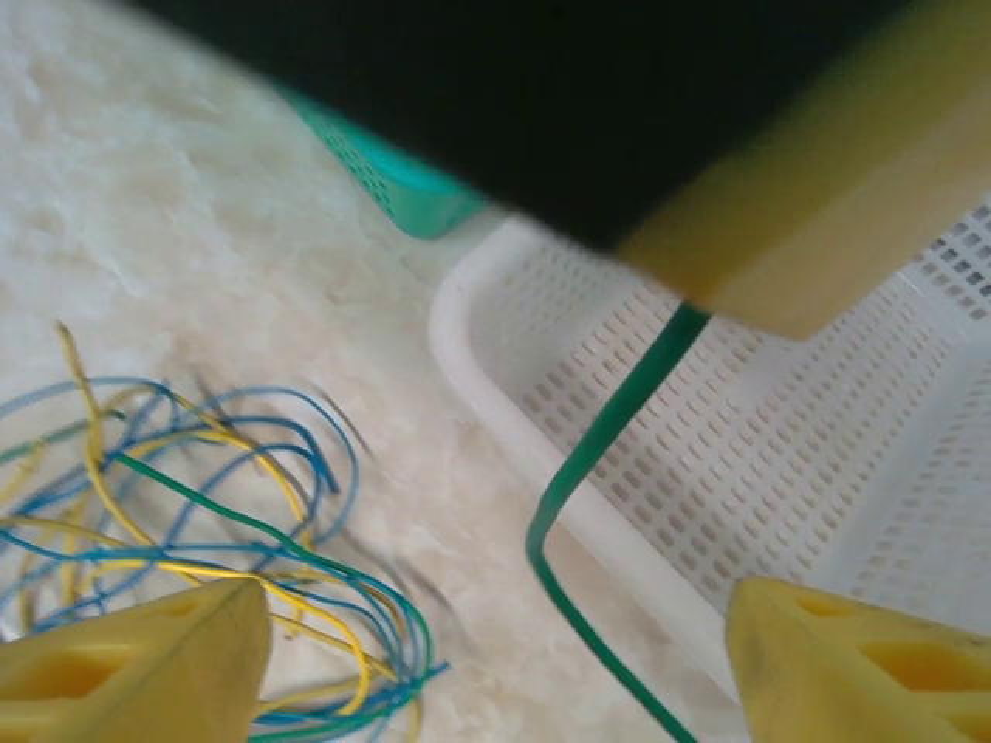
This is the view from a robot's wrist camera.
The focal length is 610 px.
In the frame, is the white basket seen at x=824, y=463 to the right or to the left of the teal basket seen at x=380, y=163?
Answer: right
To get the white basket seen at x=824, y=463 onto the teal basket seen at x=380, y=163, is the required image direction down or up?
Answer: up
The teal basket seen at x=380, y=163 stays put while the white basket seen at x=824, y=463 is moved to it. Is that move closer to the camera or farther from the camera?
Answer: closer
